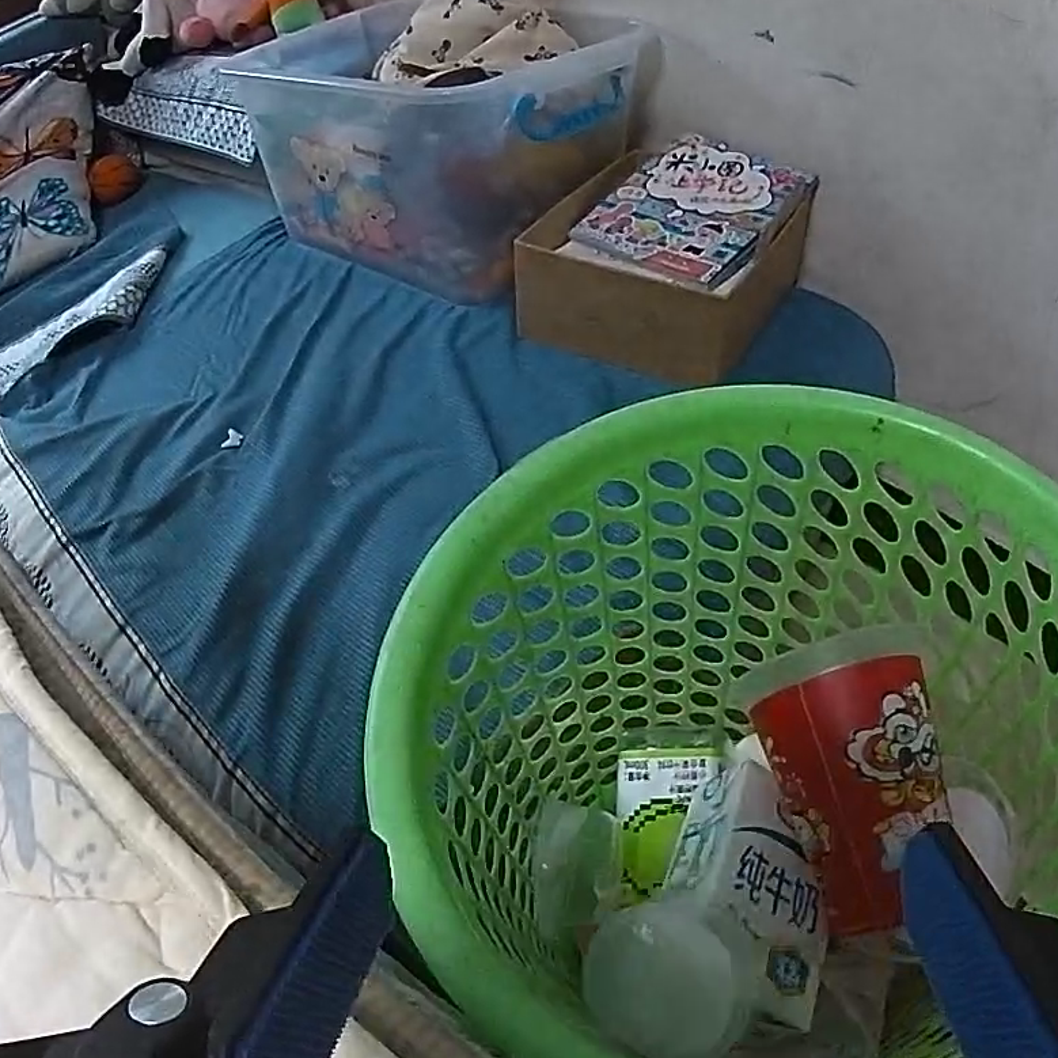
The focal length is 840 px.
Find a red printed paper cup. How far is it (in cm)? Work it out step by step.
Pixel: (842, 709)
Edges: (783, 814), (939, 748)
Apparent size = √((939 - 783)² + (814 - 748)²) = 169 px
True size ≈ 6.9 cm
Depth = focal length × true size / apparent size = 840 × 6.9 / 169 = 34.3 cm
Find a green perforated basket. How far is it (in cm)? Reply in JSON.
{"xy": [691, 537], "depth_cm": 35.2}
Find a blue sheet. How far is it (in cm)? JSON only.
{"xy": [253, 463], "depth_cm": 67.4}
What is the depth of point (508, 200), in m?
0.74
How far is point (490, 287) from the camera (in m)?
0.80
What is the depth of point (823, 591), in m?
0.38
